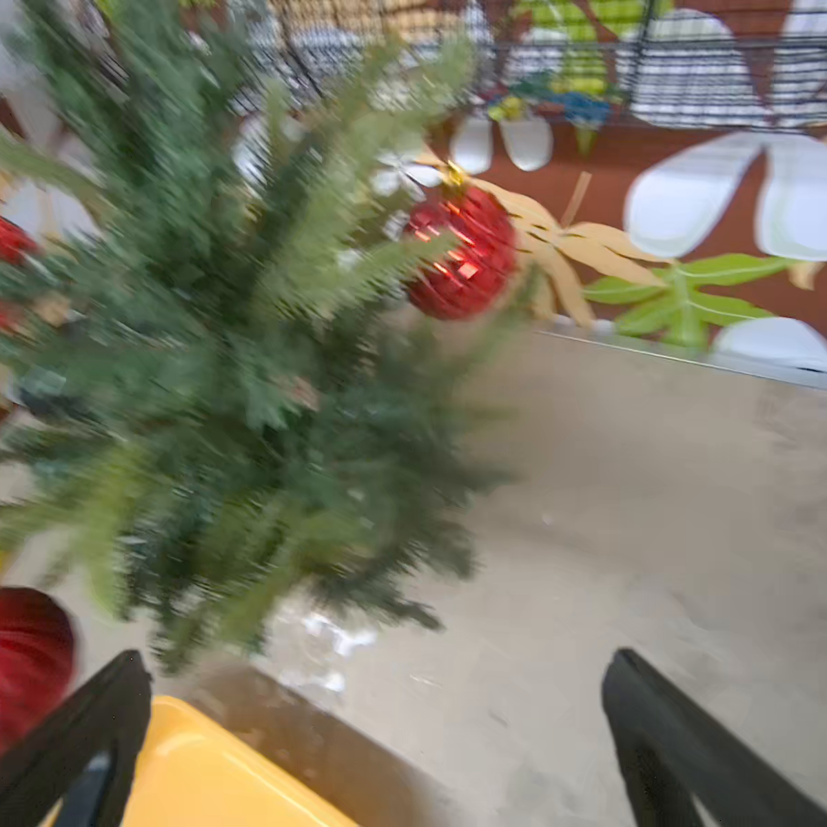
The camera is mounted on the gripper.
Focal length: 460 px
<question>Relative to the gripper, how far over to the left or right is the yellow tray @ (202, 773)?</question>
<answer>13.4cm left.</answer>
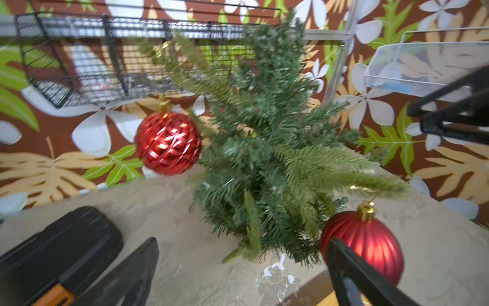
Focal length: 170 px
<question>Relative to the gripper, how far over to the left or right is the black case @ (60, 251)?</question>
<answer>33.1cm left.</answer>
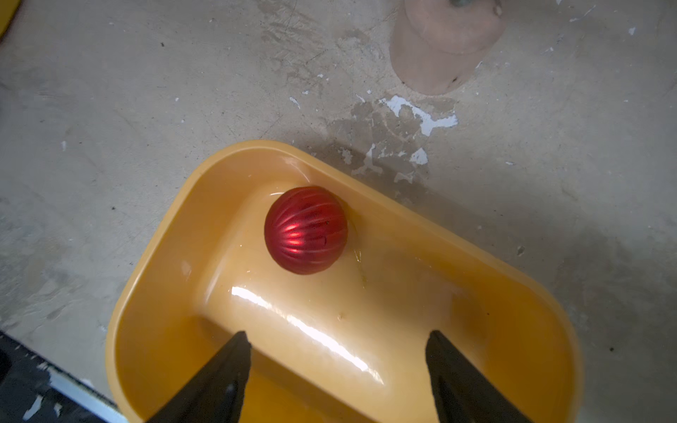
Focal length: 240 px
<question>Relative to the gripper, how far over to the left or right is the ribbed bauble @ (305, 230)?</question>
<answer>2.0cm left.</answer>
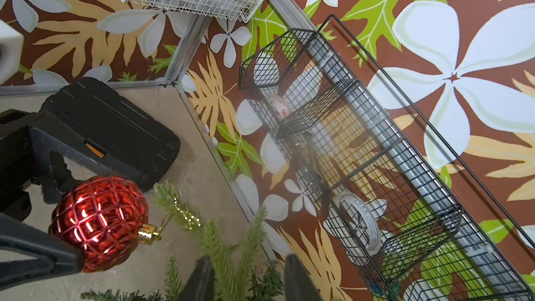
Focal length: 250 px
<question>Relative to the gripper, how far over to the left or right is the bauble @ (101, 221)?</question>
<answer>8.4cm left.</answer>
